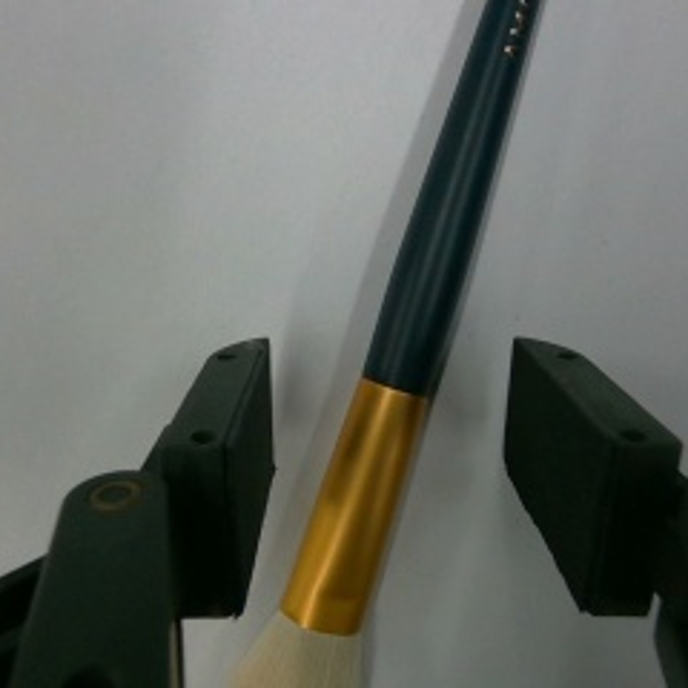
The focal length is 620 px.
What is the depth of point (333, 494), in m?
0.110
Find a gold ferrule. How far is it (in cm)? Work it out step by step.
Position in the image: (336, 566)
Opposite edges: (317, 629), (393, 391)
Apparent size = √((393 - 317)² + (629 - 391)²) = 250 px
Real size ≈ 4.4 cm
Distance = focal length · real size / apparent size = 620 · 4.4 / 250 = 10.9 cm
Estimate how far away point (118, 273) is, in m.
0.117
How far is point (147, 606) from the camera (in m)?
0.050
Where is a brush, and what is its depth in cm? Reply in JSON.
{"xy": [305, 655], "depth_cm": 11.1}
